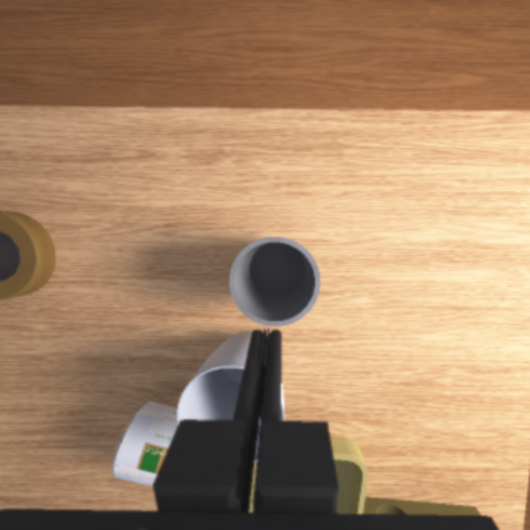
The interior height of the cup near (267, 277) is 79 millimetres.
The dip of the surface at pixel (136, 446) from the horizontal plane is 31°.
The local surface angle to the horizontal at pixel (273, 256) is 0°.
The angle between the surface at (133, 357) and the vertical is 90°.
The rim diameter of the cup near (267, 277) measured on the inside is 62 millimetres.
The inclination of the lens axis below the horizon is 82°.
